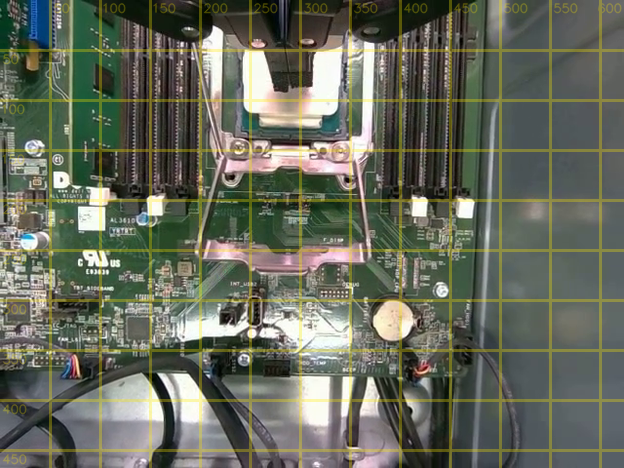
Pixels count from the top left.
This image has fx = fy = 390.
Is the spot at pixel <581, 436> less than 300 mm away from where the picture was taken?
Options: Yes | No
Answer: Yes
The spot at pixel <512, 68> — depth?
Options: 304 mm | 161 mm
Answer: 161 mm
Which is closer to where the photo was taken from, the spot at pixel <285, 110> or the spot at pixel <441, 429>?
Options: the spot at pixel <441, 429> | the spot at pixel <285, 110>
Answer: the spot at pixel <285, 110>
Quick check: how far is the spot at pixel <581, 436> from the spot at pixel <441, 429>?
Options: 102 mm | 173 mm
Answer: 102 mm
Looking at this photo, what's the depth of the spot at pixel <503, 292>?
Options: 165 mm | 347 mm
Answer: 165 mm
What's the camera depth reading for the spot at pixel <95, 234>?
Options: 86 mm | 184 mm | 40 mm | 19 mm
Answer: 184 mm
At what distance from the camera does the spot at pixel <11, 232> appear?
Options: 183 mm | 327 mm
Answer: 183 mm
